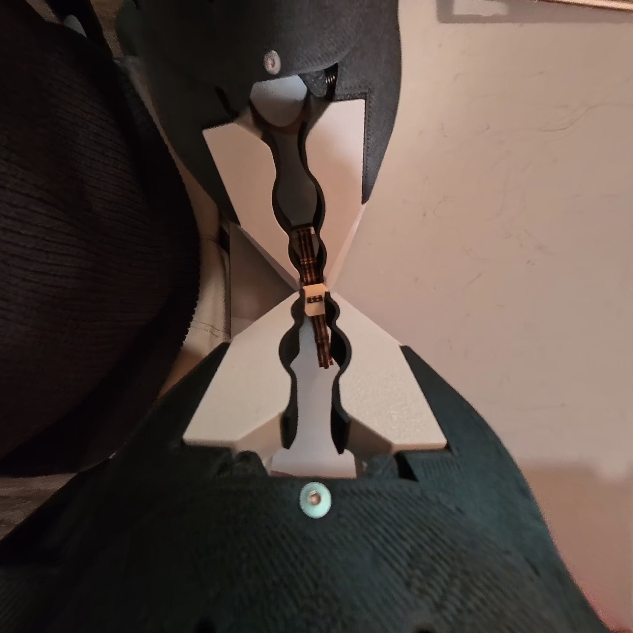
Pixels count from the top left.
Q: Would you say the spot at pixel <18, 475> lies more than 0.56 m from where the camera is? (Y/N)
A: N
Q: Along the viewing direction, how far away is the spot at pixel <436, 84>? Reply in plain English.
A: The camera sees the spot at pixel <436, 84> at a depth of 0.187 m.
Q: does the spot at pixel <299, 267> sit closer to the lens than the spot at pixel <101, 106> does
(Y/N)
A: Y
Q: Report the depth value at the spot at pixel <284, 316>. Reply in plain English.
A: The spot at pixel <284, 316> has a depth from the camera of 0.109 m.
